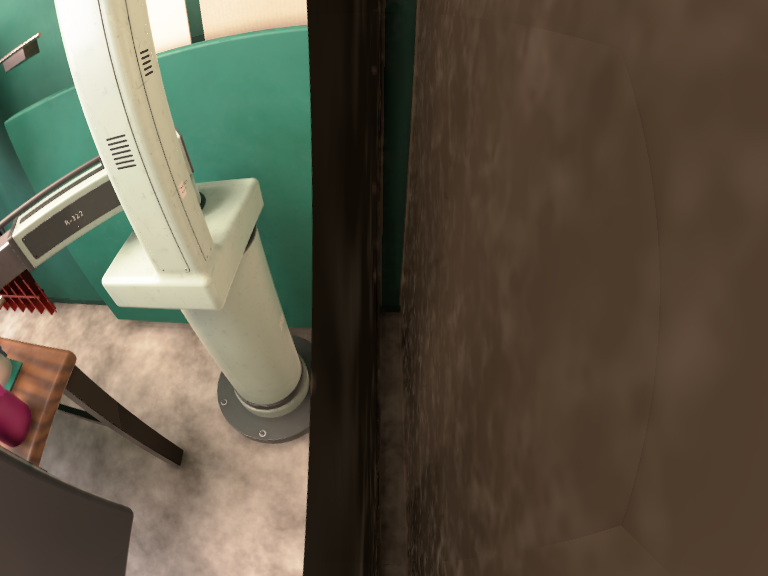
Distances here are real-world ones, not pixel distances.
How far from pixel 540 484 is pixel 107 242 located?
4.795 ft

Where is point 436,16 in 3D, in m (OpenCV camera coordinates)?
(0.094, -0.486, 0.493)

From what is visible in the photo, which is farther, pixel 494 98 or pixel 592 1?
pixel 494 98

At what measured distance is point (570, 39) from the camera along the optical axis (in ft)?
0.43

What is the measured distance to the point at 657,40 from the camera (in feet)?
0.24

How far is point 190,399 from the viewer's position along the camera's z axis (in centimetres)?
127.4

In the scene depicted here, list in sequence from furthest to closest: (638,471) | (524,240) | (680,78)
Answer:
(524,240), (638,471), (680,78)

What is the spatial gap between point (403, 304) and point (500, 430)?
119.3 centimetres

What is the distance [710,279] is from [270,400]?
123.1 centimetres

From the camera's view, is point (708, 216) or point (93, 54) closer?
point (708, 216)

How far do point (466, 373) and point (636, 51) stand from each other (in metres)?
0.34

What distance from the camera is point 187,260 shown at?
521mm

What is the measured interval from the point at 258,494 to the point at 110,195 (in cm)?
105.6

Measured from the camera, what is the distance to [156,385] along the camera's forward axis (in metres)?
1.30

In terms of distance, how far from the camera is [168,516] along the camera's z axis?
36.81 inches

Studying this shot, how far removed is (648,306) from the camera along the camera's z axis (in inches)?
3.98

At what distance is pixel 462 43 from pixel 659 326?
39.6cm

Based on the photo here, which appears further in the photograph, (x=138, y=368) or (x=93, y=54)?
(x=138, y=368)

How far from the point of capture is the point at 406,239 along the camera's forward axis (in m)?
1.28

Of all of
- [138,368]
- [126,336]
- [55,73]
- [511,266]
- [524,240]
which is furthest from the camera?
[126,336]

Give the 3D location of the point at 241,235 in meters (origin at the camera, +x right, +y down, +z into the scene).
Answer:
(-0.301, -0.111, 0.693)

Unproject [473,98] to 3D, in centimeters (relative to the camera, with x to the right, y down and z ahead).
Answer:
(9.4, -19.9, 32.4)

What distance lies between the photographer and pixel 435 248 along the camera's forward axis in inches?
23.92
